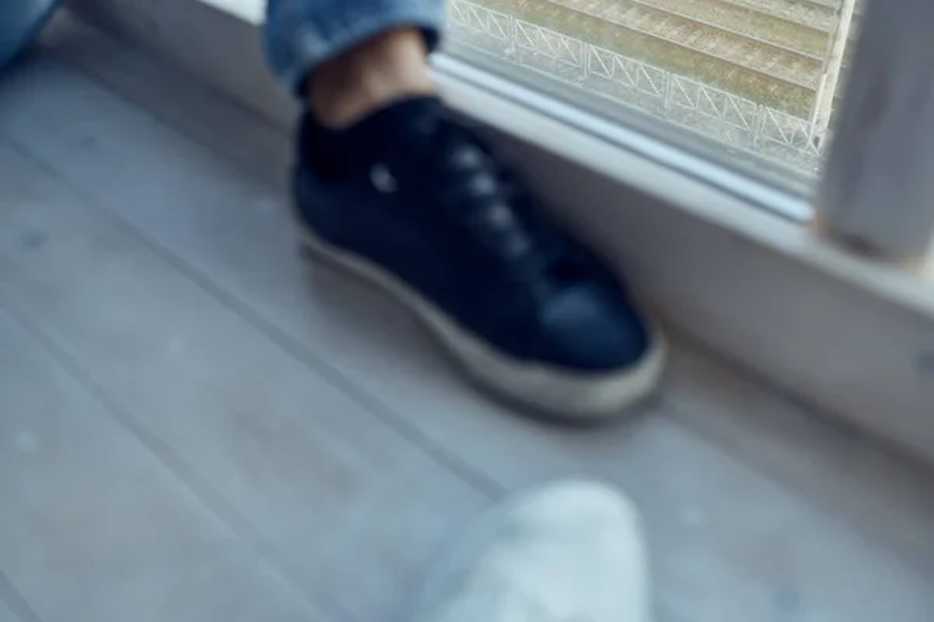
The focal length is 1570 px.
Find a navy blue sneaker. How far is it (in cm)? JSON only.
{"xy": [475, 260], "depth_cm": 92.5}
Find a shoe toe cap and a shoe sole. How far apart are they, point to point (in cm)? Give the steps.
Shoe toe cap: pixel (593, 331), depth: about 90.0 cm
Shoe sole: pixel (505, 367), depth: about 91.8 cm
Gap across the image: about 5.5 cm
Depth gap = 91.8 - 90.0 = 1.8 cm
Distance = sqrt(gap across the image^2 + depth gap^2) = sqrt(5.5^2 + 1.8^2) = 5.8 cm
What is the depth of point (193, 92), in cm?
123.1
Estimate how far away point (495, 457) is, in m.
0.899
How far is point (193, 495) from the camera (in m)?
0.887
